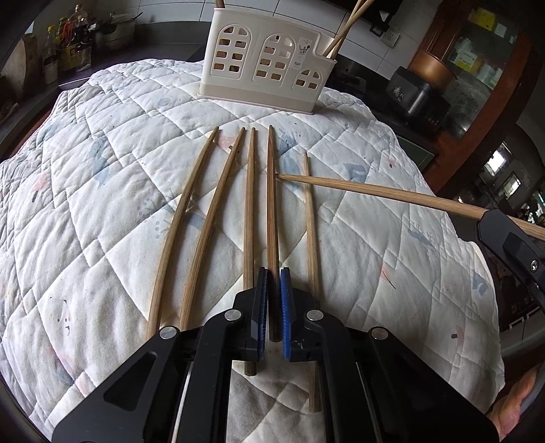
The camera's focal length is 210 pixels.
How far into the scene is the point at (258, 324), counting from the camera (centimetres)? 7.7
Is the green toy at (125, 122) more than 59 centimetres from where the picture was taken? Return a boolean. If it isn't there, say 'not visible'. not visible
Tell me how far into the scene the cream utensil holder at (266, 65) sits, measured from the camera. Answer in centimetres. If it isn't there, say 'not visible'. 23.6
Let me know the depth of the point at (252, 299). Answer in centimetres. 9.5
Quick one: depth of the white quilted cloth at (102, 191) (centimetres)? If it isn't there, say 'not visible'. 13.1
